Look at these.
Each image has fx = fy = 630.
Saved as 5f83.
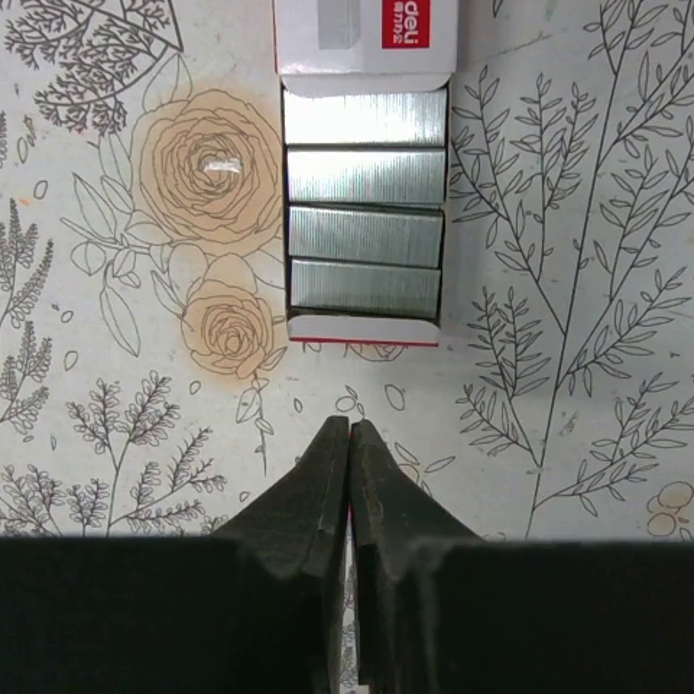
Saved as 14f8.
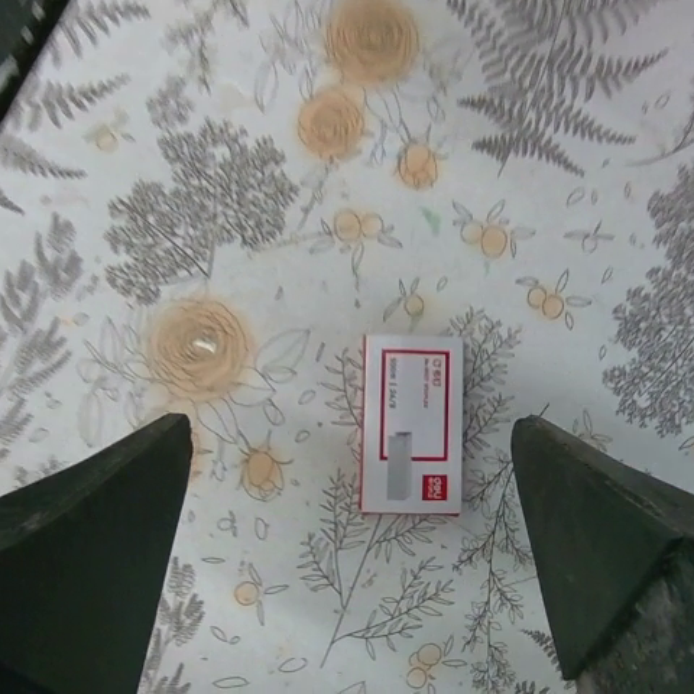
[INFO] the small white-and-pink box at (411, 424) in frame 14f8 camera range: 241 mm
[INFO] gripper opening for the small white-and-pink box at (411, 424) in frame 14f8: 39 mm
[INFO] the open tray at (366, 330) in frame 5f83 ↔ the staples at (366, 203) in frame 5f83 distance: 31 mm
